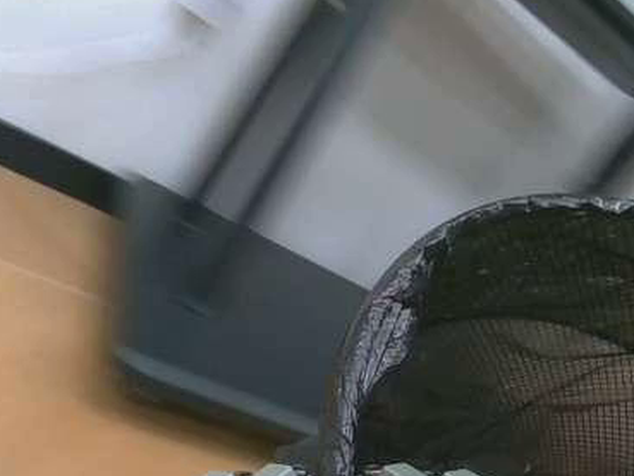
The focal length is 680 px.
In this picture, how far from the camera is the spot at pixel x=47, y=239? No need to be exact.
approx. 84 centimeters
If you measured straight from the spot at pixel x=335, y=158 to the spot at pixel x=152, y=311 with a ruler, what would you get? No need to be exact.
approx. 47 centimeters
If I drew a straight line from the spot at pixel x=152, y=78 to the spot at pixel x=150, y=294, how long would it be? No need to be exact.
approx. 35 centimeters
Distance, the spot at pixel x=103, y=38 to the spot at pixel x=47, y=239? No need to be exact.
approx. 27 centimeters
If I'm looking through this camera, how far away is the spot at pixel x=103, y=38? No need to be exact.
approx. 88 centimeters
